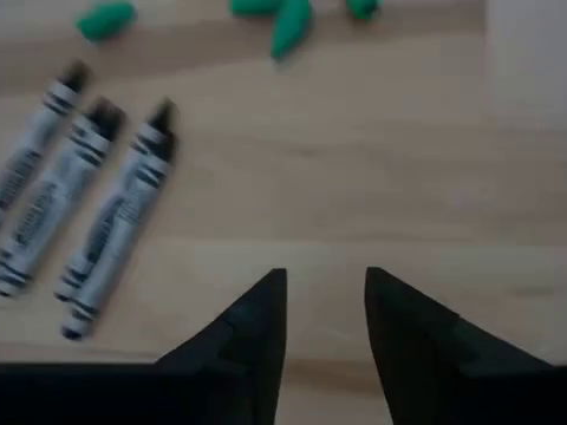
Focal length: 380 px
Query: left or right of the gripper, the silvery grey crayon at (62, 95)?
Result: Left
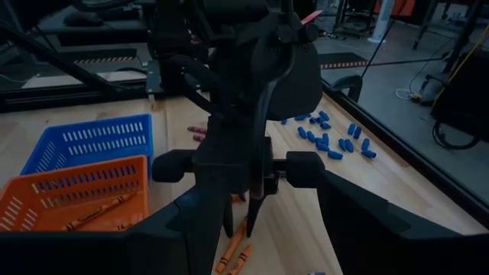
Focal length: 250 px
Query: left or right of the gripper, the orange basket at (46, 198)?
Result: Left
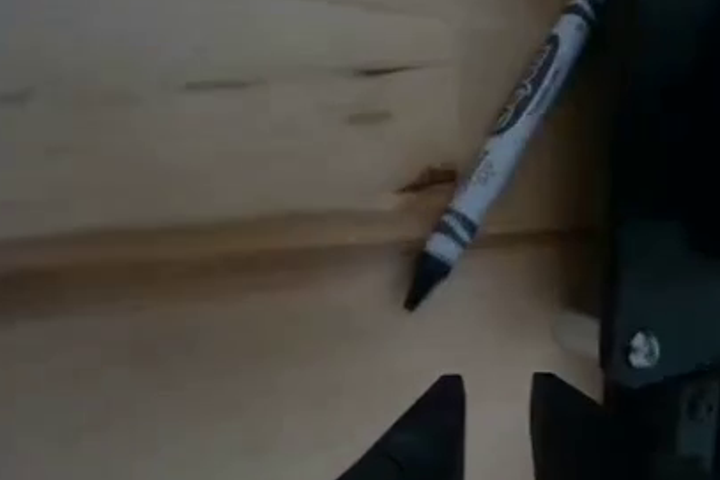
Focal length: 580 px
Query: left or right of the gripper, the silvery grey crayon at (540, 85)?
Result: Right
